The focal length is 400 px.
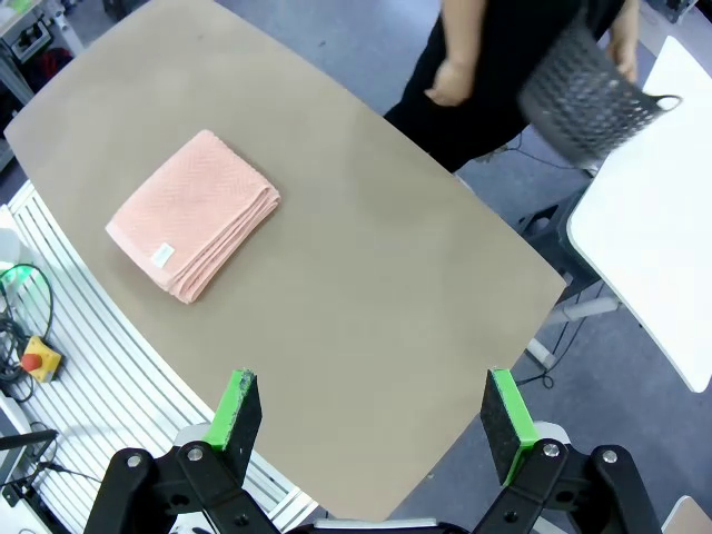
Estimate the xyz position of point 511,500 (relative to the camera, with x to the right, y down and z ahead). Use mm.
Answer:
(40, 58, 87)

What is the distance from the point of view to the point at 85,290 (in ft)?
2.46

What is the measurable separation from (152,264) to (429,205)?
491 mm

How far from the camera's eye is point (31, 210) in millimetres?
771

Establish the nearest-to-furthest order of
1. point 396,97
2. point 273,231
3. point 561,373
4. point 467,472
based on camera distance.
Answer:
1. point 273,231
2. point 467,472
3. point 561,373
4. point 396,97

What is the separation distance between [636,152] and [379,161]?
27.09 inches

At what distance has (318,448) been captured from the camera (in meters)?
0.61

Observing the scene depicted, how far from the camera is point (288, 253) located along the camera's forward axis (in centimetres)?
67.3

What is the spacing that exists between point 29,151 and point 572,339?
6.909 feet

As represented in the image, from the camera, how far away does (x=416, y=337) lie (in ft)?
2.19

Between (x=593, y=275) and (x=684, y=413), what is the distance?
4.473 ft

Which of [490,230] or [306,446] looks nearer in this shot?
[306,446]

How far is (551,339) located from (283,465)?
57.87 inches

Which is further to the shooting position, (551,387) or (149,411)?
(551,387)

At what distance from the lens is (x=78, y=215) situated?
645 millimetres

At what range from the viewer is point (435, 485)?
4.908 ft

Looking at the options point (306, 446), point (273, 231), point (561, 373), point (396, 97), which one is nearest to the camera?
point (306, 446)

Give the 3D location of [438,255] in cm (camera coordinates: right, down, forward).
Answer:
(14.4, -3.4, 70.2)

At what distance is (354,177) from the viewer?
715 millimetres

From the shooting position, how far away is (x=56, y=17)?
3.328 ft

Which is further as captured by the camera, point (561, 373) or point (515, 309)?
point (561, 373)

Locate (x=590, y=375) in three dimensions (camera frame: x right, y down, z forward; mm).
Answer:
(1107, 482, 1653)

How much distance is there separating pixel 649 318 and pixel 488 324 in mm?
427
